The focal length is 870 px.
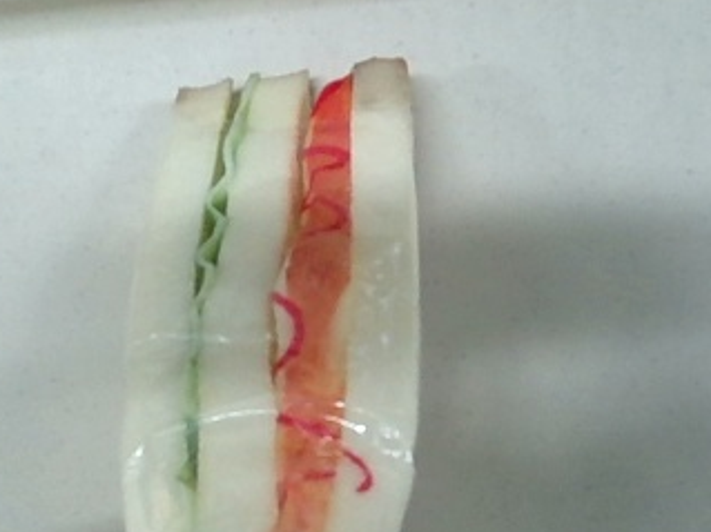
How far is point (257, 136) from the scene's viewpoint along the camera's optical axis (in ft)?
0.57

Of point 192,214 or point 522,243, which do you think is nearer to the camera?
point 192,214

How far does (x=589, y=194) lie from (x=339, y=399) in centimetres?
8.7

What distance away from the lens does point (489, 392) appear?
20.2 centimetres

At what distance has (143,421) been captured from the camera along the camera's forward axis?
0.449 feet

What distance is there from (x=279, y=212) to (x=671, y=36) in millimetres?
96

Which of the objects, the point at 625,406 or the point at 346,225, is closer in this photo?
the point at 346,225

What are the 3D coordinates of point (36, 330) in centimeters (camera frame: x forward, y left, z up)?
(19.9, 7.5, -1.5)

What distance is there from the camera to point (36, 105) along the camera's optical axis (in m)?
0.19

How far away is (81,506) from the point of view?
0.674ft

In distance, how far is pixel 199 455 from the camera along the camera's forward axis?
133 mm

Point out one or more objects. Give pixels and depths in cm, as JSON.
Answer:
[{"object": "sandwich", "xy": [275, 426], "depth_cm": 13.5}]

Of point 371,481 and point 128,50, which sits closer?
point 371,481

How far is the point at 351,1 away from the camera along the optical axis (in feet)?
0.62

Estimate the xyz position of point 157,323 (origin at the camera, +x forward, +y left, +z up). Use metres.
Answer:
(0.146, 0.034, -0.010)

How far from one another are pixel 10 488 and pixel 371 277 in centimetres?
11.5

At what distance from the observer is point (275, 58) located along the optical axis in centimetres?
19.0

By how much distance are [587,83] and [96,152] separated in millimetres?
109
